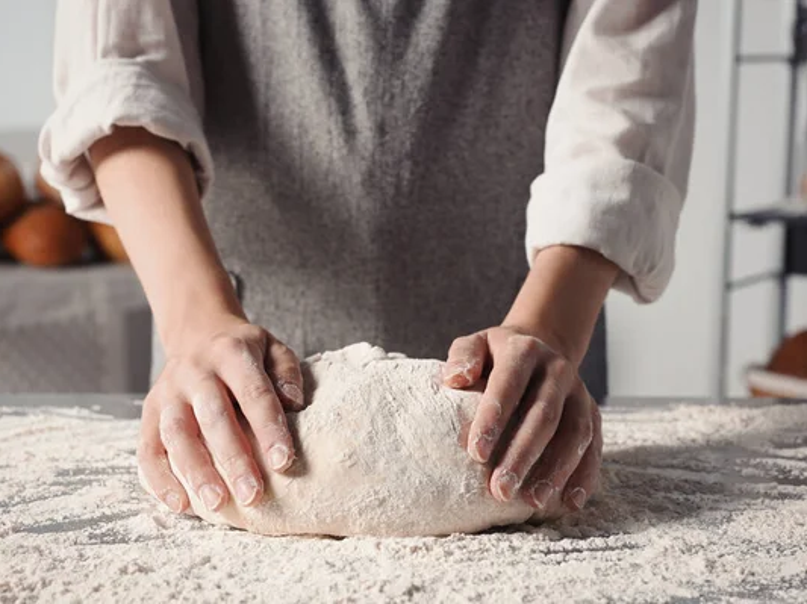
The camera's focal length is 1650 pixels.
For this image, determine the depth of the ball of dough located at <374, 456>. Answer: 105.5 centimeters.
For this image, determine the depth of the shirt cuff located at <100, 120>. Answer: 124.9 centimeters.
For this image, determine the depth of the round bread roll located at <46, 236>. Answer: 233.9 centimeters.
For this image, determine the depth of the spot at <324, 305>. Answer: 140.0 centimeters.
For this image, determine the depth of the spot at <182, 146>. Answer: 128.2 centimeters.
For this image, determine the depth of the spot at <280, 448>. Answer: 103.4 centimeters.
